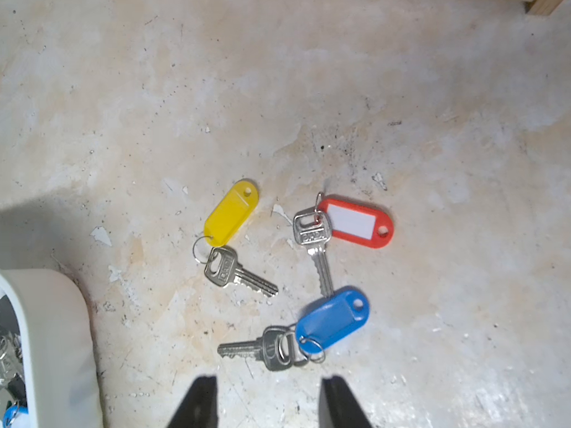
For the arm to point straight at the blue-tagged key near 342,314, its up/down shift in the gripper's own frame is 0.08 metres down.
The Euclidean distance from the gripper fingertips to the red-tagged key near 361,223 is 0.15 metres.
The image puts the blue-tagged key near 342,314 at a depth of 0.23 metres.
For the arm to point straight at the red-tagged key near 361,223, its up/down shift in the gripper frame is 0.03 metres down.
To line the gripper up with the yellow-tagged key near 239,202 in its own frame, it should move 0.01 metres left and 0.03 metres down.
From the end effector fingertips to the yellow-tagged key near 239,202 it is 0.16 metres.
